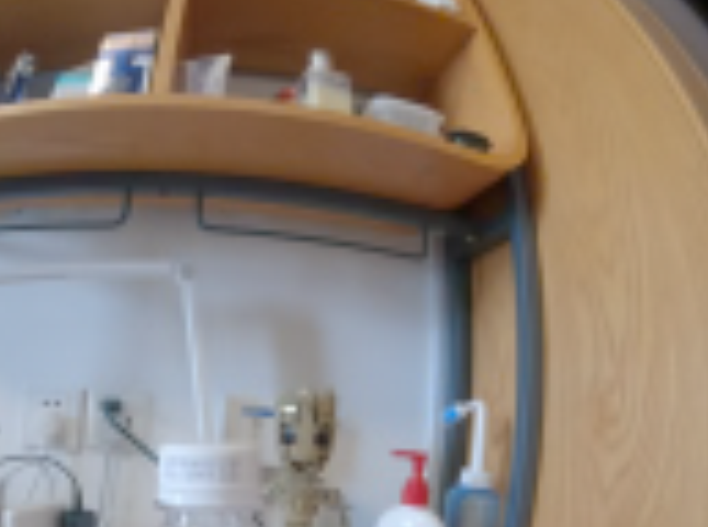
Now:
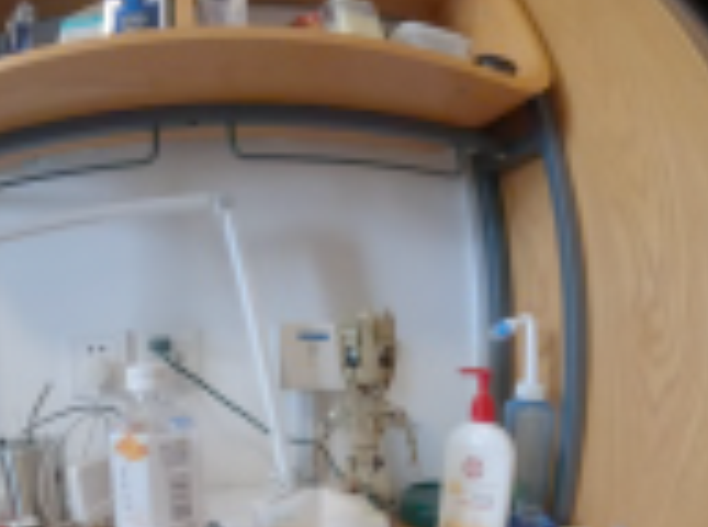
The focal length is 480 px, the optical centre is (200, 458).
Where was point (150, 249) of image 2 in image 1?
[114, 311]
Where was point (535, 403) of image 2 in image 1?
[479, 490]
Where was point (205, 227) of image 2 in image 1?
[166, 294]
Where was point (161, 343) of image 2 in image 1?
[111, 403]
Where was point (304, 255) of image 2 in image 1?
[262, 331]
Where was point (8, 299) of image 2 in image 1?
out of view
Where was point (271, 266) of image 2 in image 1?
[228, 339]
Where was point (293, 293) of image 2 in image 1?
[246, 368]
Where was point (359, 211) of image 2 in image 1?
[322, 291]
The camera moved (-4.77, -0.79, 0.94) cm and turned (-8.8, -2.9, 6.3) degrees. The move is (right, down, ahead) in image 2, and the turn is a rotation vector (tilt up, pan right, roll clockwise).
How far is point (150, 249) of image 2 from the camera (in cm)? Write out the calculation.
Match in image 1: (114, 311)
Lens distortion: too large to triangulate
Depth ≈ 58.3 cm
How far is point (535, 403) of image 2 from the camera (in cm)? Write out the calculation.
Match in image 1: (479, 490)
Lens distortion: too large to triangulate
Depth ≈ 44.7 cm
